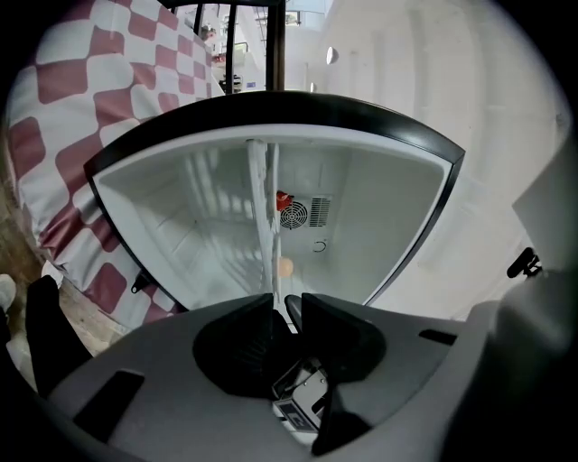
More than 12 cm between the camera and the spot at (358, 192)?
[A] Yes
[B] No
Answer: A
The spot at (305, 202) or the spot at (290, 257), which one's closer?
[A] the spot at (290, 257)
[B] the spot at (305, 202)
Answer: B
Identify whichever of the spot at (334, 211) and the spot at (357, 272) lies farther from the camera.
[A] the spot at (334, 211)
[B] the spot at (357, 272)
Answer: A
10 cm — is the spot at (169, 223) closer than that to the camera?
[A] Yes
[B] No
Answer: B
